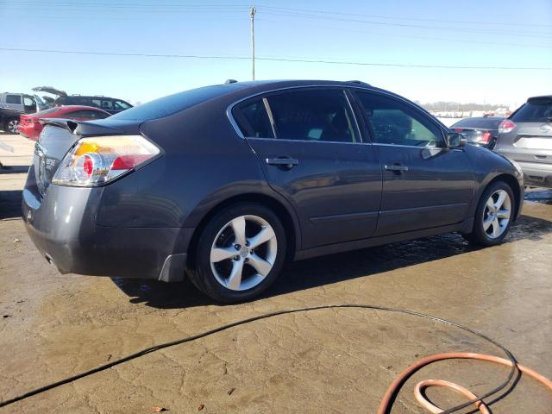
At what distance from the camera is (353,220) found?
12.5 feet

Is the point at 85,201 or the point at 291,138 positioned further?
the point at 291,138

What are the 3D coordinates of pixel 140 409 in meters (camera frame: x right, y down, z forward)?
(-0.62, 0.92, 2.19)

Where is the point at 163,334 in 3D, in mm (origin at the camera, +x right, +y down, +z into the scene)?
(-681, 770, 2914)

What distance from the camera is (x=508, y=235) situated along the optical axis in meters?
5.66

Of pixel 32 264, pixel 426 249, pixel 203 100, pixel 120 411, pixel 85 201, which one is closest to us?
pixel 120 411

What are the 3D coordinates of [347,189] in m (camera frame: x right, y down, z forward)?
(0.55, -0.14, 3.73)

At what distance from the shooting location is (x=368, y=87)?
13.7 ft

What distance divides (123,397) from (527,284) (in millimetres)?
3268

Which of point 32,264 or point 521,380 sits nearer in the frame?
point 521,380

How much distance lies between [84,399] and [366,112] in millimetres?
2972

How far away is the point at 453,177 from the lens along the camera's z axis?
4480 mm

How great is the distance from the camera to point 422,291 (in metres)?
3.74

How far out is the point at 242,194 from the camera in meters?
3.26

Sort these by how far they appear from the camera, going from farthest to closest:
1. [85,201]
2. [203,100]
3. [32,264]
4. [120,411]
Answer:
[32,264] → [203,100] → [85,201] → [120,411]

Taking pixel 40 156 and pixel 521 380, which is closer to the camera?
pixel 521 380

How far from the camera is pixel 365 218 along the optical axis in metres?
3.88

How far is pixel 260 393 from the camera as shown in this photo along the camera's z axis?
7.64ft

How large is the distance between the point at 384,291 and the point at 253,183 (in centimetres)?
135

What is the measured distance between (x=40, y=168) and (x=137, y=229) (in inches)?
38.4

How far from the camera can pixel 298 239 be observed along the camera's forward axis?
358cm

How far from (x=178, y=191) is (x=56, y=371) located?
1197mm

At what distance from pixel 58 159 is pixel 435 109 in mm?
67133
